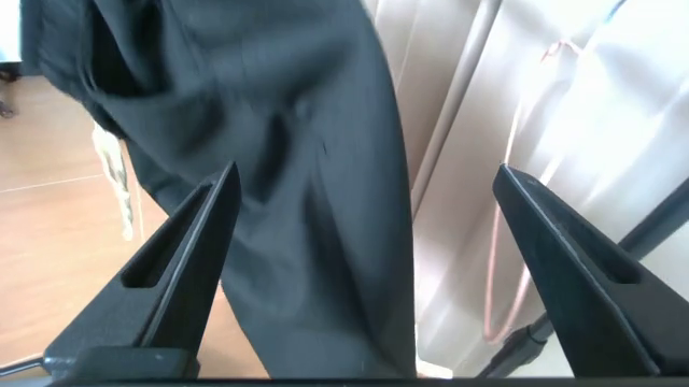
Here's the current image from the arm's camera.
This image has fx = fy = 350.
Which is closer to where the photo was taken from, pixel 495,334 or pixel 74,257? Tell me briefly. Going with pixel 495,334.
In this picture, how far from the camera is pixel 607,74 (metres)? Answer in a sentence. Its depth is about 0.53 m.
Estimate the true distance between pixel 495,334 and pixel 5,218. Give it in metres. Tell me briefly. About 1.80 m.
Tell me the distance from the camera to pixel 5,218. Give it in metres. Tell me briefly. 1.32 m from the camera.
